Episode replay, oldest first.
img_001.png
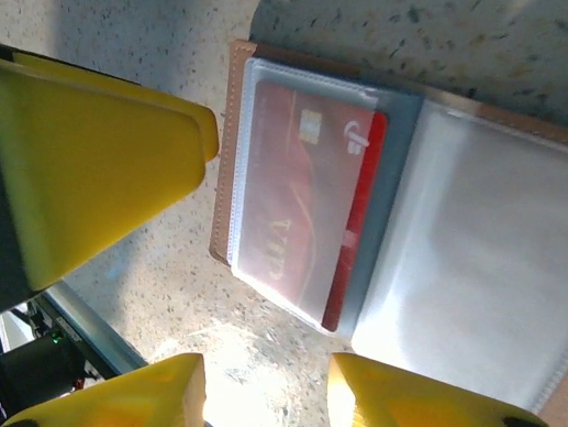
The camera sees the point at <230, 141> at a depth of 196 millimetres.
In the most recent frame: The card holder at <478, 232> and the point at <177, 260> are 178 millimetres apart.
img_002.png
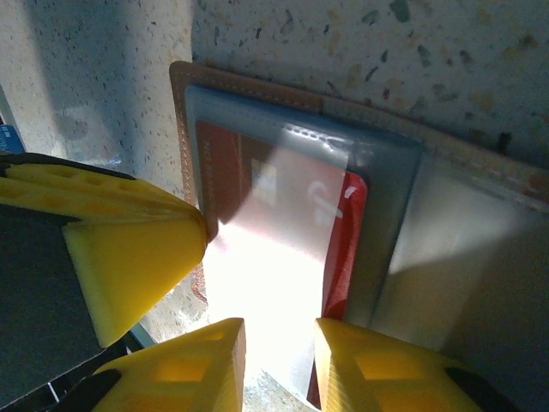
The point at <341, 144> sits 68 millimetres from the camera.
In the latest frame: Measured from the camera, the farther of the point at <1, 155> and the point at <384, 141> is the point at <1, 155>.
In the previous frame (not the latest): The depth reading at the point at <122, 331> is 337 millimetres.
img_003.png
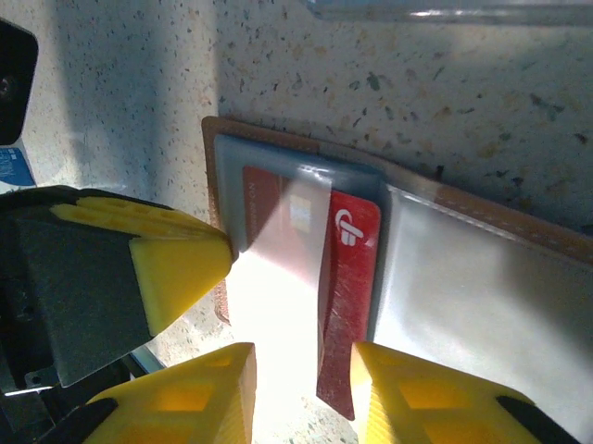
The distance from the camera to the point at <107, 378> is 387 millimetres.
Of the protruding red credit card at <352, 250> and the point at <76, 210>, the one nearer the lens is the protruding red credit card at <352, 250>.
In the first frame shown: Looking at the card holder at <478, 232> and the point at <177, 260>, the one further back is the point at <177, 260>.
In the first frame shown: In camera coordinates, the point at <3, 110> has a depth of 59 millimetres.
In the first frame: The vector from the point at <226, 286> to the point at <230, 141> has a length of 80 millimetres.
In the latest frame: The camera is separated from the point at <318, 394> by 151 millimetres.
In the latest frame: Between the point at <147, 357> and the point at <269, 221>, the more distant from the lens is the point at <147, 357>.
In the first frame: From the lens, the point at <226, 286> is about 229 millimetres away.
